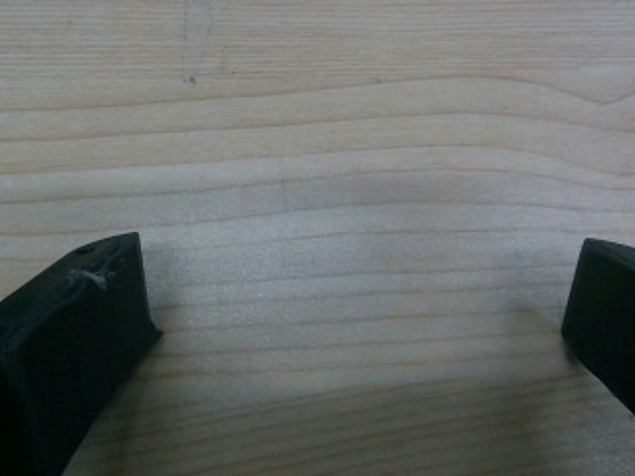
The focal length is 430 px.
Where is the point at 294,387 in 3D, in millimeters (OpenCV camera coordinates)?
(-5, 33, 94)

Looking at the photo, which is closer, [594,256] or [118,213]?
[594,256]

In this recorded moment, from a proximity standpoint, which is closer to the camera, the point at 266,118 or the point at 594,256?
the point at 594,256

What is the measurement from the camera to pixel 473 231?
0.109 m

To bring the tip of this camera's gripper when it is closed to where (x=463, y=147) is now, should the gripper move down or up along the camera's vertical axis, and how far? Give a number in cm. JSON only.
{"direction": "up", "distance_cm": 3.3}

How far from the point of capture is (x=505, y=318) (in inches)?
3.92

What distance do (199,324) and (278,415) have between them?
0.090 ft

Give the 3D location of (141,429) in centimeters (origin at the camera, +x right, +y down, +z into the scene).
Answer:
(-3.7, 4.1, 9.0)

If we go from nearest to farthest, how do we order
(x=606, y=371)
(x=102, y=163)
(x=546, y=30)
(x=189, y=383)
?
(x=606, y=371) < (x=189, y=383) < (x=102, y=163) < (x=546, y=30)

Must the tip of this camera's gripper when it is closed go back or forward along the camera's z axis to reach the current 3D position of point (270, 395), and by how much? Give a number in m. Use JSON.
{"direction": "back", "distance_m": 0.021}

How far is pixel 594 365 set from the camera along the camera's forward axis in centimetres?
8.7

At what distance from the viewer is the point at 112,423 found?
0.091 metres

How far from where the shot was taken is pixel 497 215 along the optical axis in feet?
0.364

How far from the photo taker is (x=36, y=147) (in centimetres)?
12.0

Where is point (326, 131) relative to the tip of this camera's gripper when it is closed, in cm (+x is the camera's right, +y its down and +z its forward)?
(-0.7, -3.8, 0.8)

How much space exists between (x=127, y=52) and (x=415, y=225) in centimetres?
10.4

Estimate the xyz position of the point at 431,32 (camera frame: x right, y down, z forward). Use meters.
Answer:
(0.037, -0.066, 0.138)

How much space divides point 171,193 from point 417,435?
8.3 cm

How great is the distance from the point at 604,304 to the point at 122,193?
4.35 inches

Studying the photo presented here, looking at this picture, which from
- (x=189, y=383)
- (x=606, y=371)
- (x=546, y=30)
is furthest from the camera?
(x=546, y=30)

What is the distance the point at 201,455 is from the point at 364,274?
5.3cm

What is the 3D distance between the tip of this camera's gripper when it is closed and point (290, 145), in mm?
38

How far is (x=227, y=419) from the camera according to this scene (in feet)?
0.299

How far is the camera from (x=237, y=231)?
0.109 m

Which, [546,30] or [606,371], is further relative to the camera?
[546,30]

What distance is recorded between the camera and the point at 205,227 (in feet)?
0.360

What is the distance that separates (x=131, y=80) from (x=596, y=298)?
0.132m
